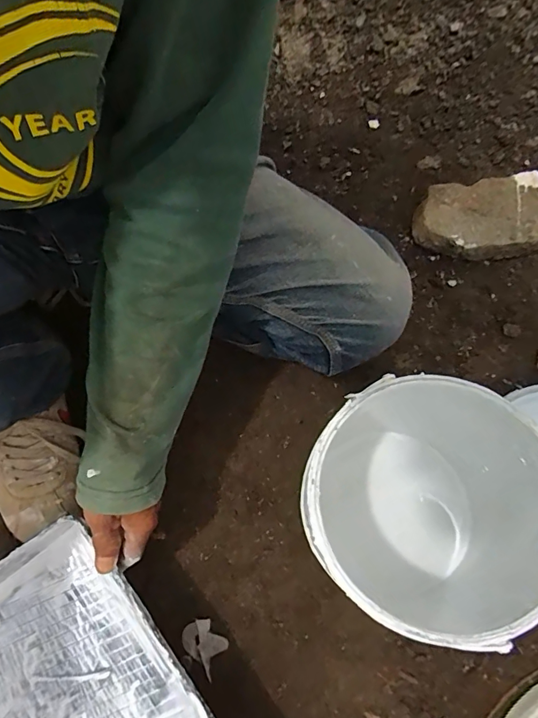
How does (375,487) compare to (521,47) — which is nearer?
(375,487)

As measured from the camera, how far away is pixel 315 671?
16.47 inches

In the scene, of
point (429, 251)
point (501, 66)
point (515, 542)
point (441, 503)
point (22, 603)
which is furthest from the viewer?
point (501, 66)

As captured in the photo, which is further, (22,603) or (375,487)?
(375,487)

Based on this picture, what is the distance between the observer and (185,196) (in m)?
0.291

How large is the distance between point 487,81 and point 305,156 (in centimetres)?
30.3

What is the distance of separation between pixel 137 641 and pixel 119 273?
1.071 ft

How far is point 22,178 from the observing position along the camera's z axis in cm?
25.0

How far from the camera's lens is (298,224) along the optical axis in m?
0.423

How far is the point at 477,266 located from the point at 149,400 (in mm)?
470

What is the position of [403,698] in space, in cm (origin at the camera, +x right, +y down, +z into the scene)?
(13.1, 33.2, 40.6)

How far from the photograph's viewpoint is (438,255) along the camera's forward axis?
0.592 m

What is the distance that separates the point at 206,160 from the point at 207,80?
0.043 metres

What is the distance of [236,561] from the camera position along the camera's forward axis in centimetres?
45.8

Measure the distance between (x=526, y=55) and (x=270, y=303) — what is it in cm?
61.7

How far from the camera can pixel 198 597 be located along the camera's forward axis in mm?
441

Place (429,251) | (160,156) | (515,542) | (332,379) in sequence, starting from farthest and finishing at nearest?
(429,251) → (332,379) → (515,542) → (160,156)

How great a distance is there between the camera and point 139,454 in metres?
0.349

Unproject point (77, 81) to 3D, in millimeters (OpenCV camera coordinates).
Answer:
(-96, -138, 216)

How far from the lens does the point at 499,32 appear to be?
723 millimetres

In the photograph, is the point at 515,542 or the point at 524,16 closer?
the point at 515,542

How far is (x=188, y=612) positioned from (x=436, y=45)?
890mm

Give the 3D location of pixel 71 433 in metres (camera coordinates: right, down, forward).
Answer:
(-0.222, 0.084, 0.463)
